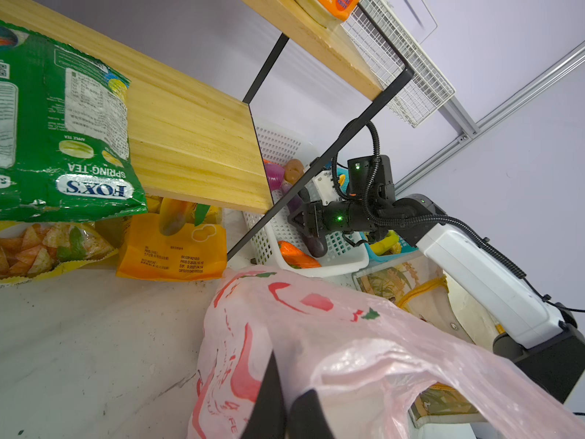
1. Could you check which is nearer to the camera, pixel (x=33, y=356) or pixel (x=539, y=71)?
pixel (x=33, y=356)
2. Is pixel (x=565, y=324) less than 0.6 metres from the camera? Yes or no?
yes
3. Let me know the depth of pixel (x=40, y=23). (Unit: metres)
0.235
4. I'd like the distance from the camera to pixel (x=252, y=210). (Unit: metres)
0.300
